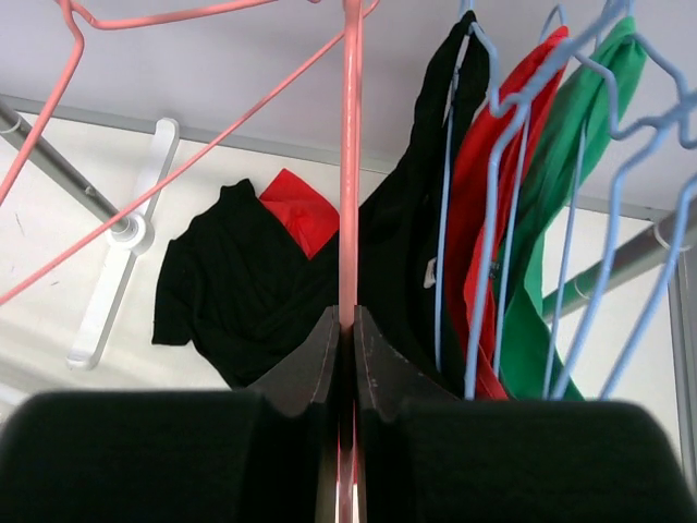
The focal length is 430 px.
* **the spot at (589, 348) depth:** 22in
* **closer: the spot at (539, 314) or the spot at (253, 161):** The spot at (539, 314)
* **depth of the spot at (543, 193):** 14in
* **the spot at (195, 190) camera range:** 25in
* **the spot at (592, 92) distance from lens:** 12in
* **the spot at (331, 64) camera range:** 20in
